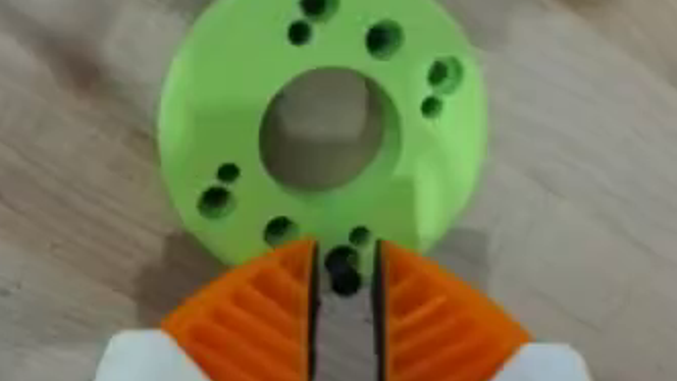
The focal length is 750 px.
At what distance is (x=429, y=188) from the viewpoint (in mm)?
208

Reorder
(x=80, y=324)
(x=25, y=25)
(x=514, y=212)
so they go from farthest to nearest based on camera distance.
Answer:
1. (x=514, y=212)
2. (x=80, y=324)
3. (x=25, y=25)

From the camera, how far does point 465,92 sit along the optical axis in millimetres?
207

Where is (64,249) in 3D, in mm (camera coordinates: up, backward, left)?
(-17, -213, 79)

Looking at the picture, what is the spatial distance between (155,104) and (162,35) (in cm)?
1.9

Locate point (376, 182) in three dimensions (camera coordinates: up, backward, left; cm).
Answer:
(0.2, -21.0, -1.1)

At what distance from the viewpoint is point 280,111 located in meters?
0.213

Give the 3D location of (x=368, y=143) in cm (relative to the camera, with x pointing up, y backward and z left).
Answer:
(1.3, -21.9, -0.9)

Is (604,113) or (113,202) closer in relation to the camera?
(113,202)

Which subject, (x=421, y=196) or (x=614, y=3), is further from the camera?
(x=614, y=3)

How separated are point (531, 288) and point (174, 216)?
11.9cm

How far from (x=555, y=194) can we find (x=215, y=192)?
0.359ft

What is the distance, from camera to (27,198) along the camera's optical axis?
20.8 centimetres

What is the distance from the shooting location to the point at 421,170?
0.207 metres

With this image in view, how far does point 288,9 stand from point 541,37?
8.0 cm

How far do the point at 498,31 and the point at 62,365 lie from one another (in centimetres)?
16.4

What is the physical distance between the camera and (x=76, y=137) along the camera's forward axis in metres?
0.207

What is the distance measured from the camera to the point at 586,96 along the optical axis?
235 millimetres

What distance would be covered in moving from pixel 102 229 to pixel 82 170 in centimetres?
1.8

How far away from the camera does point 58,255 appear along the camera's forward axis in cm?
21.3

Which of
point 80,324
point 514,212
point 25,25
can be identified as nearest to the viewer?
point 25,25

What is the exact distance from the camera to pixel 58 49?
20.1 centimetres
